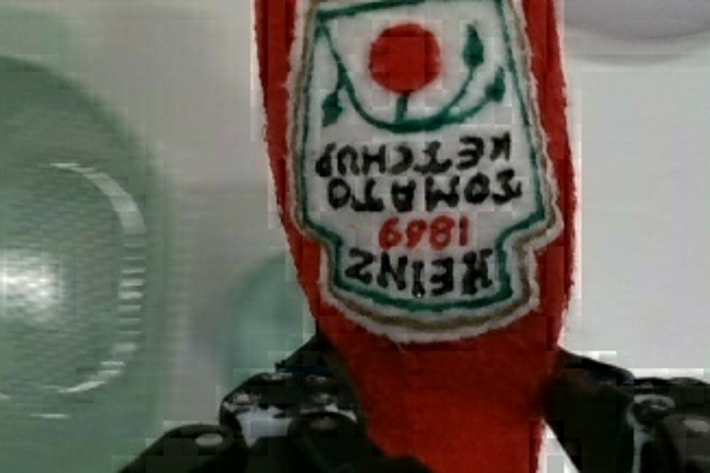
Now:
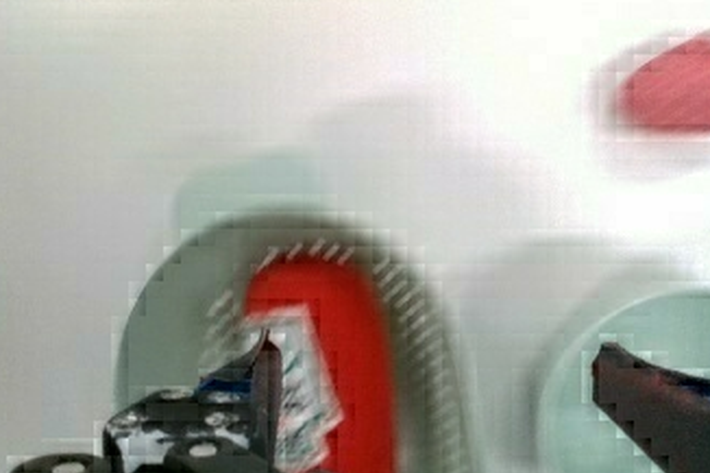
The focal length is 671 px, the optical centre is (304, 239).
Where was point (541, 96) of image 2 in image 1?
out of view
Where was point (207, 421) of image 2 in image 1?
on the gripper
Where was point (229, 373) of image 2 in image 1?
on the gripper
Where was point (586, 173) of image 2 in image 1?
out of view
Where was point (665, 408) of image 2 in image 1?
on the gripper
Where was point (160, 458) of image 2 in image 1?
on the gripper
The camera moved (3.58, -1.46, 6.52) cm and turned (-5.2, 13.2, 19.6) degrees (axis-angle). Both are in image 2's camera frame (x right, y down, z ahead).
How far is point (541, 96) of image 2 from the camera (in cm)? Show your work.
Same point in image 1: out of view, so can't triangulate
Estimated depth ≈ 36.7 cm
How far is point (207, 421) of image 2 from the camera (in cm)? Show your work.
Same point in image 1: it moves with the camera, so can't triangulate
Estimated depth ≈ 11.3 cm
